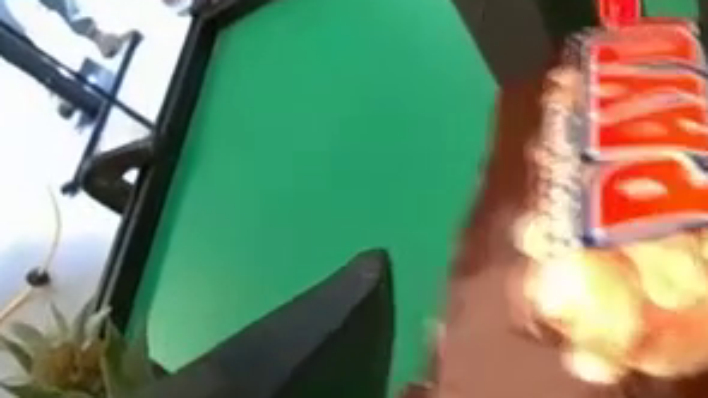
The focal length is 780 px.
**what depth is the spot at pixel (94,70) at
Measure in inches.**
Close to 124.7 in.

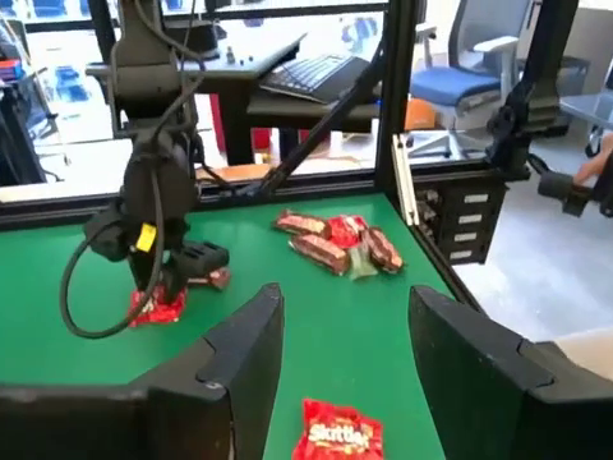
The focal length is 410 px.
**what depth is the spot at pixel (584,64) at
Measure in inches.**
Close to 104.1 in.

